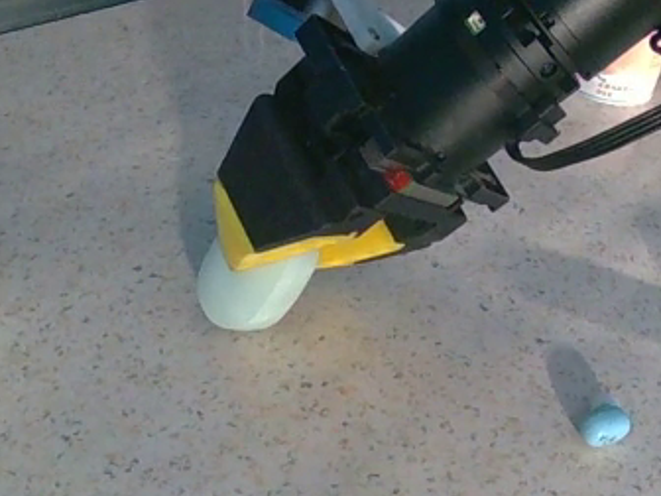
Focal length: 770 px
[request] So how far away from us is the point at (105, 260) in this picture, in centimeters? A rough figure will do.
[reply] about 38 centimeters
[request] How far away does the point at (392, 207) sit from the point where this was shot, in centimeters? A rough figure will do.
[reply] about 27 centimeters
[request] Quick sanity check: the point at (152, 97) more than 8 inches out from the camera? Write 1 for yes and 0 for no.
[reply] 1
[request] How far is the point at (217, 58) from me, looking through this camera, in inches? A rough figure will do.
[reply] about 21 inches
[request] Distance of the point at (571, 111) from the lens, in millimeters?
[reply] about 520 millimeters
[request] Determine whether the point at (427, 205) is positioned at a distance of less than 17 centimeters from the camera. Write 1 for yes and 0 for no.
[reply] 0
